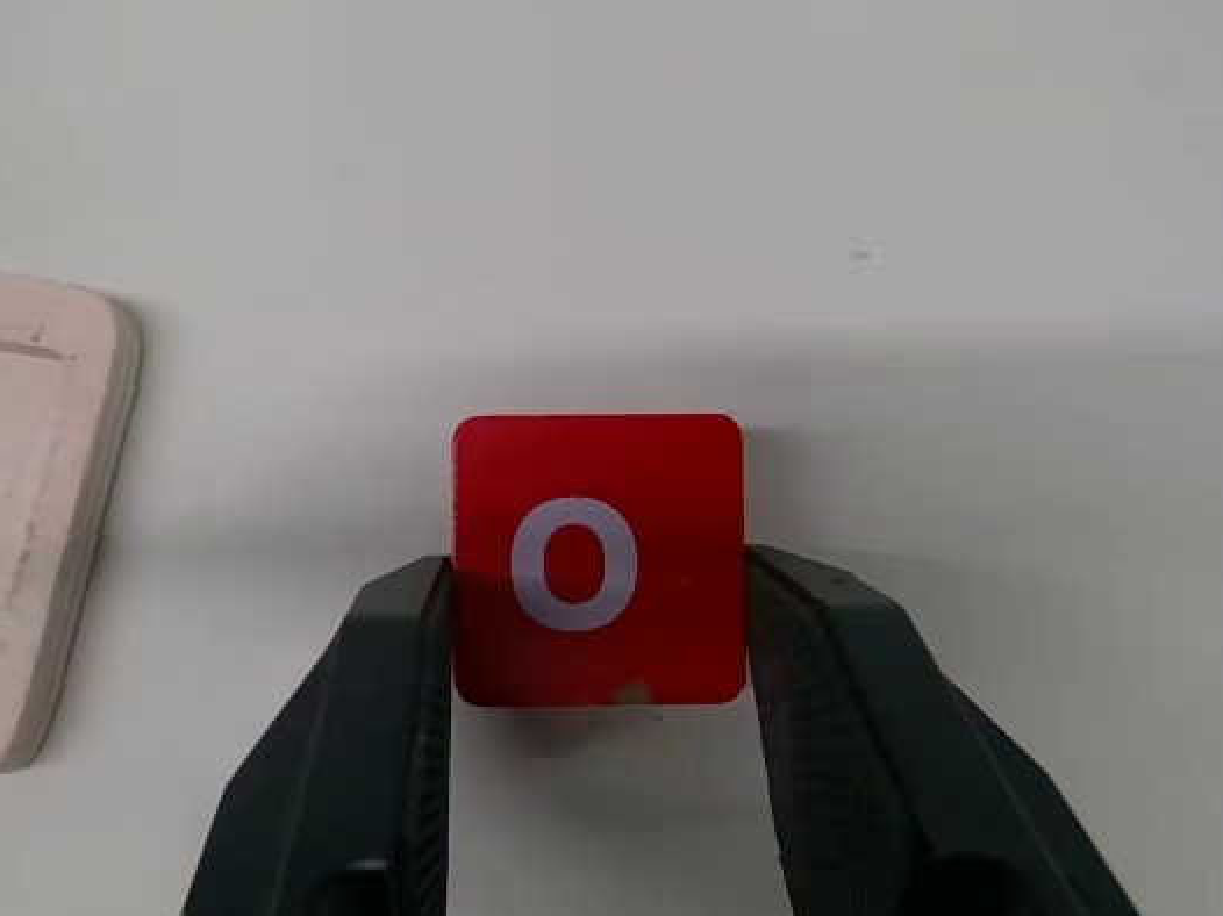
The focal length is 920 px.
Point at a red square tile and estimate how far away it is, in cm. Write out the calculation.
Pixel: (598, 554)
Edges: (454, 562), (742, 559)
Span in the image = √((742 − 454)² + (562 − 559)²) = 288 px
Physical span ≈ 3.0 cm
Distance from the camera = focal length × physical span ÷ span in the image = 920 × 3.0 ÷ 288 = 9.6 cm
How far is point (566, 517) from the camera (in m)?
0.10
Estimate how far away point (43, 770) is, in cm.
12.0
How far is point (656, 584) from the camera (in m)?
0.10
